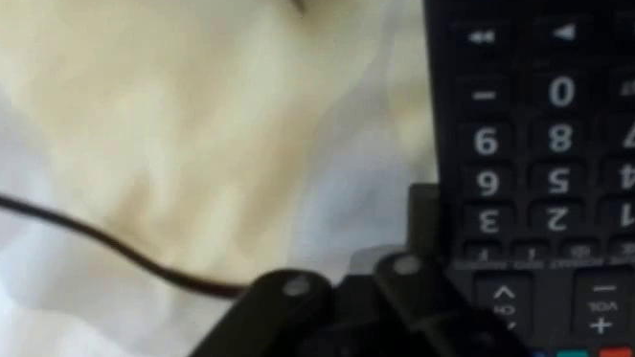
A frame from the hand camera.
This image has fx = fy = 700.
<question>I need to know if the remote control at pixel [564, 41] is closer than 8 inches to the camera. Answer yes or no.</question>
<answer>yes</answer>
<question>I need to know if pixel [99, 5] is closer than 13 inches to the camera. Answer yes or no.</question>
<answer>yes</answer>
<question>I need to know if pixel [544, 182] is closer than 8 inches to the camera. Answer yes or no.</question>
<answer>yes</answer>
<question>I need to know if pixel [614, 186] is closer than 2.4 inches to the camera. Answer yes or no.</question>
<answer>no</answer>
